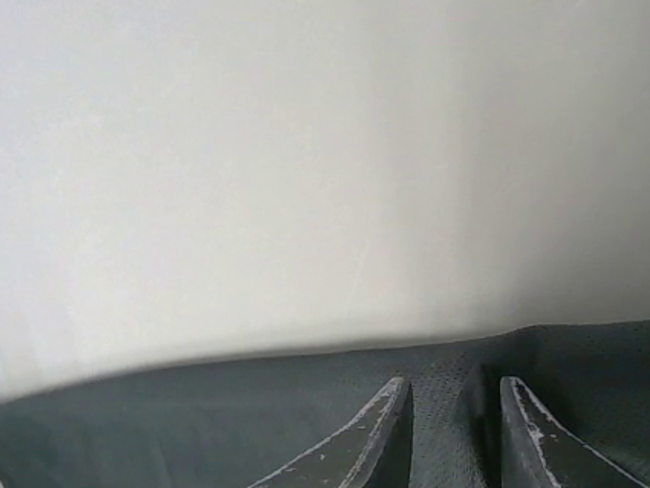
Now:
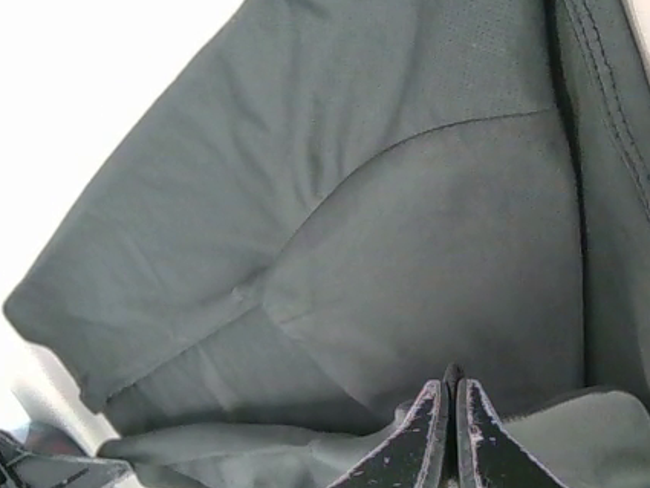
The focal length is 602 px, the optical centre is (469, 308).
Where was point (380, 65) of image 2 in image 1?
out of view
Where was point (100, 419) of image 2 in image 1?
out of view
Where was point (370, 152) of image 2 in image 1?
out of view
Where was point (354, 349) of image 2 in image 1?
out of view
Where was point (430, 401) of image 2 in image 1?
on the gripper
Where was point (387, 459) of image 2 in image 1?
on the gripper
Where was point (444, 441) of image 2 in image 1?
on the gripper
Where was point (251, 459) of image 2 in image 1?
out of view
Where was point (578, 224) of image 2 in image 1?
out of view
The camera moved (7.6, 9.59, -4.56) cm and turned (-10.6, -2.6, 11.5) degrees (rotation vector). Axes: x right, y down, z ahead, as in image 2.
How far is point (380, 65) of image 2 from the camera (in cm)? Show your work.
In image 1: out of view, so can't triangulate
Estimated depth ≈ 19.8 cm
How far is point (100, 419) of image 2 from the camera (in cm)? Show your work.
In image 1: out of view, so can't triangulate
Estimated depth ≈ 59.2 cm
